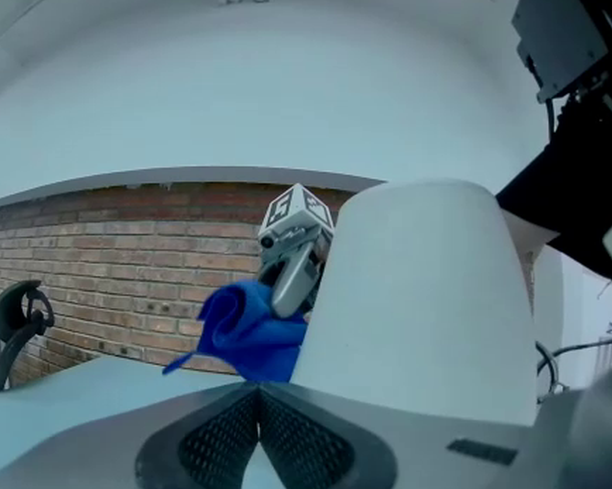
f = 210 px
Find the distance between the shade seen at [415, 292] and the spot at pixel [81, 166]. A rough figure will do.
It comes to 1056 millimetres.
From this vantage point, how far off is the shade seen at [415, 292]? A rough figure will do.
114 millimetres, roughly.
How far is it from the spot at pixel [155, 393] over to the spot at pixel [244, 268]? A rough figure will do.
The distance is about 471 millimetres.
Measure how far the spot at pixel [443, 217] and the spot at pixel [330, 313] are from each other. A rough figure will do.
I get 93 millimetres.
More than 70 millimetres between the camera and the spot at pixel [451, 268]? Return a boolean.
True
